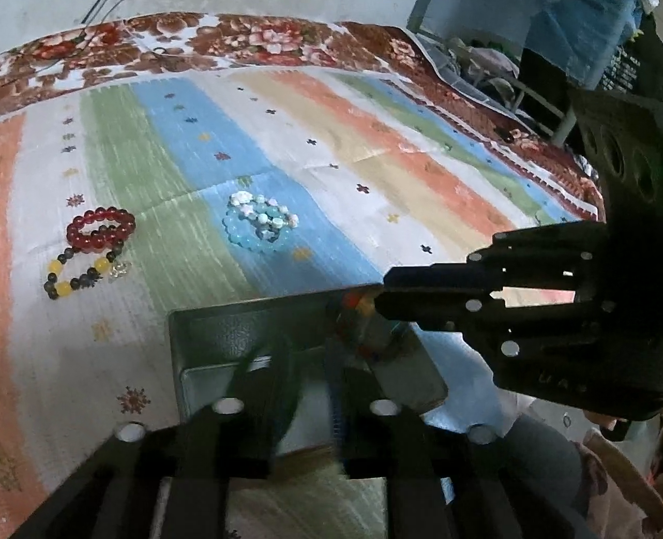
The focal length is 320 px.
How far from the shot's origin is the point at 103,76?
45.5 centimetres

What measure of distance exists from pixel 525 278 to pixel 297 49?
0.972 metres

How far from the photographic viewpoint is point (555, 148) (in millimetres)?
867

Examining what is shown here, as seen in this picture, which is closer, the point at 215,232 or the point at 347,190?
the point at 215,232

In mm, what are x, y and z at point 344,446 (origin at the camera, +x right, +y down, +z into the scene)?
(4, 43, 69)

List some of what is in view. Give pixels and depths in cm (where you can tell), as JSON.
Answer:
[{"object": "pale blue bracelet", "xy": [259, 224]}, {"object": "dark open box", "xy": [218, 338], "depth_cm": 18.3}, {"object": "red bead bracelet", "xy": [100, 229]}, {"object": "cloth", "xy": [352, 162], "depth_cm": 45.2}, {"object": "yellow-and-dark bead bracelet", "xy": [78, 275]}]

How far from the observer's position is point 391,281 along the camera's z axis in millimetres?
158

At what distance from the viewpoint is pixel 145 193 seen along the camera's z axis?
0.295 m

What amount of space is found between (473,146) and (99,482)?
0.848 metres

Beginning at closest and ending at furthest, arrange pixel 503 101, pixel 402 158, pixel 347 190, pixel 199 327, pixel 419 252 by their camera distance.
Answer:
pixel 199 327, pixel 419 252, pixel 347 190, pixel 402 158, pixel 503 101

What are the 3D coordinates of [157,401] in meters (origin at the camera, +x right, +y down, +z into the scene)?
(-0.116, 0.090, 0.178)

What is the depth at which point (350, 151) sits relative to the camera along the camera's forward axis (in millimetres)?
472

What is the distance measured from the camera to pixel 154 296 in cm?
22.7

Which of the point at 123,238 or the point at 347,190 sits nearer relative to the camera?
the point at 123,238

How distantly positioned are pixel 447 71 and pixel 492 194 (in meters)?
0.953

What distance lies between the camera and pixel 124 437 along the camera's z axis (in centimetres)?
5.6

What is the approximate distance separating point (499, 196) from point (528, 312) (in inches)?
20.39

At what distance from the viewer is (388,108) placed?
69.0 centimetres
